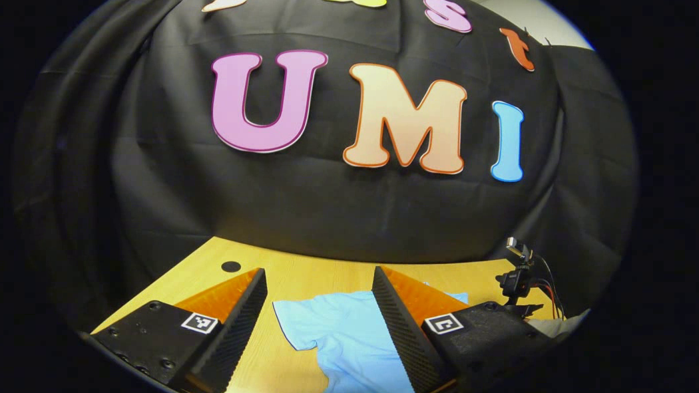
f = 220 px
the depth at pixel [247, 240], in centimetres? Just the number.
56.8
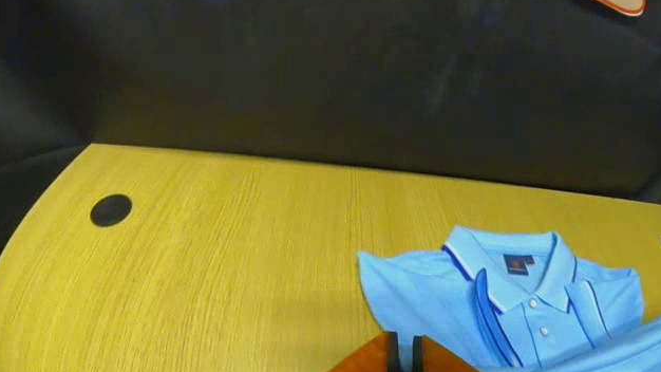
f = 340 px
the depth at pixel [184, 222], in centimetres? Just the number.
31.5
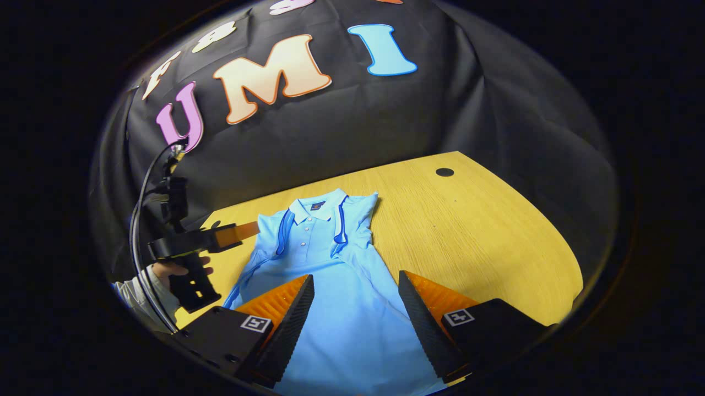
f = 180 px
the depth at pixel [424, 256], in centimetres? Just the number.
26.7
